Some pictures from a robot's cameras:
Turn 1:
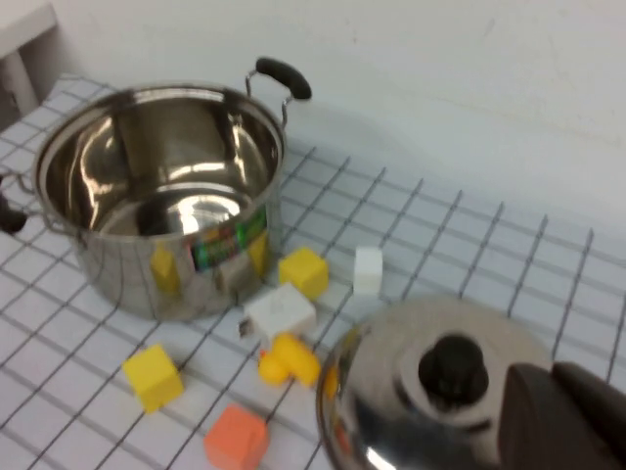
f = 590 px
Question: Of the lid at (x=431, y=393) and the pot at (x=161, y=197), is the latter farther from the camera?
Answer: yes

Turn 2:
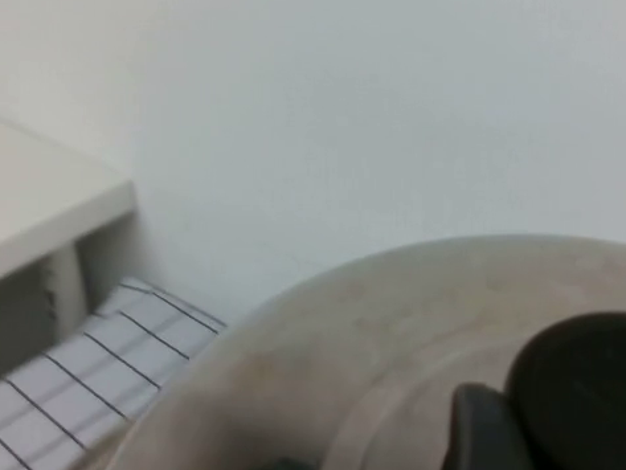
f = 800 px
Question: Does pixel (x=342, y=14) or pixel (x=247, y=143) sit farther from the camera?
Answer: pixel (x=247, y=143)

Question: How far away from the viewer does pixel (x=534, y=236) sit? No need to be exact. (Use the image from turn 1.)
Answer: ~26 inches

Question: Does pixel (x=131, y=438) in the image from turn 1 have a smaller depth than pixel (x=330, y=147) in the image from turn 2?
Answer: yes

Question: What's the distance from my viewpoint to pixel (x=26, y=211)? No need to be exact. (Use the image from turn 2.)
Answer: ~29 inches

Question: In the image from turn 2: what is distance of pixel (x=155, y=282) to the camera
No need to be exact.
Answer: ~33 inches

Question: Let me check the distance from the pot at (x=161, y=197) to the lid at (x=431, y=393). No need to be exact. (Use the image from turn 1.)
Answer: ~14 inches

